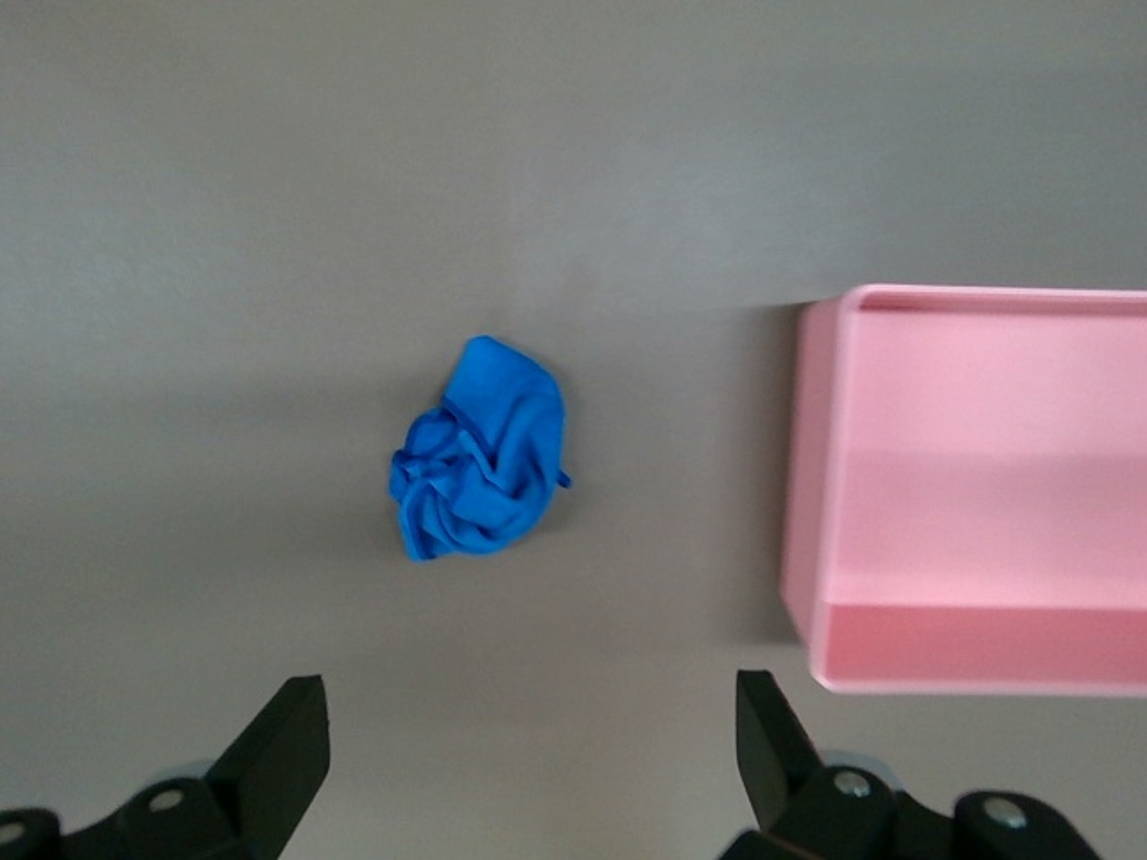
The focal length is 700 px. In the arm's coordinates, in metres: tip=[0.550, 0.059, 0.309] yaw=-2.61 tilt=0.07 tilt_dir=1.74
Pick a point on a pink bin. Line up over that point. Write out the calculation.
Pink bin: pixel (965, 541)
Spot straight below the gripper: (568, 436)
Offset right in the image ≈ 0.281 m
Offset up in the image ≈ -0.077 m
Image right, in the arm's axes = (cos(yaw), sin(yaw)) = (cos(-2.61), sin(-2.61)) = (-0.862, -0.507)
Image up, in the arm's axes = (-sin(yaw), cos(yaw)) = (0.507, -0.862)
Move = offset right × image right + offset up × image up = 0.281 × (-0.862, -0.507) + (-0.077) × (0.507, -0.862) = (-0.281, -0.076) m
Target = tip + move = (0.550, 0.059) + (-0.281, -0.076) = (0.269, -0.017) m
Length of the move = √((-0.281)² + (-0.076)²) = 0.291 m
Lined up before moving (within 0.02 m)? 0.291 ≥ 0.02, so no
